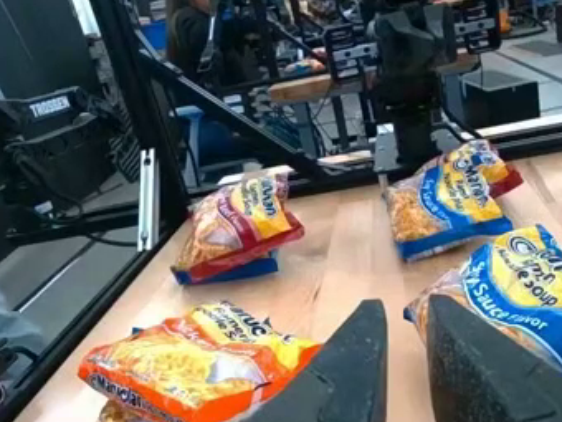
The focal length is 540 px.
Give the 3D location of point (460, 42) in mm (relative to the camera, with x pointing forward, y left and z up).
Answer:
(556, -190, 178)

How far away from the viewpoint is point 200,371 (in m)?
0.31

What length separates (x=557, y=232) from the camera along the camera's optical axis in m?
0.48

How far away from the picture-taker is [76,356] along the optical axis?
0.50 metres

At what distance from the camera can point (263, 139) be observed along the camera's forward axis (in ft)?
2.50

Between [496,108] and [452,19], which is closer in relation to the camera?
[452,19]

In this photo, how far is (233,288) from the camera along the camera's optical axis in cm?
54.9

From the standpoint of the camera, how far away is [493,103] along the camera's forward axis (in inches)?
91.58

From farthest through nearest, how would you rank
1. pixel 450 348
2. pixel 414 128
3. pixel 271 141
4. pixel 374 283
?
pixel 271 141
pixel 414 128
pixel 374 283
pixel 450 348

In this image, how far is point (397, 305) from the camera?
44.1cm

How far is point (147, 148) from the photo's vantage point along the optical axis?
77.2 centimetres

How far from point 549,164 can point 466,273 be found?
1.376 ft

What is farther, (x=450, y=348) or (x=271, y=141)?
(x=271, y=141)

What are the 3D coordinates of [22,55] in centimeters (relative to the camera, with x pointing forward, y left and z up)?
(385.5, 169.7, 102.6)

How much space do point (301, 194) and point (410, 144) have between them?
0.17m

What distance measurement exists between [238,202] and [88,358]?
0.24 m

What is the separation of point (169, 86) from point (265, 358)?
0.50 m

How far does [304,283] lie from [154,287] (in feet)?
0.59

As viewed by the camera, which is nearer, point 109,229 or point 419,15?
point 419,15

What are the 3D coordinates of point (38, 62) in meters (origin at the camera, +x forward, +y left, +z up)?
(3.948, 1.631, 1.010)

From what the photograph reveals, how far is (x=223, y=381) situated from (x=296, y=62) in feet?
6.26

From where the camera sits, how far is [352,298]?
469 mm

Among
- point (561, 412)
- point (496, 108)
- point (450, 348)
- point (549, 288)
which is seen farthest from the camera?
point (496, 108)
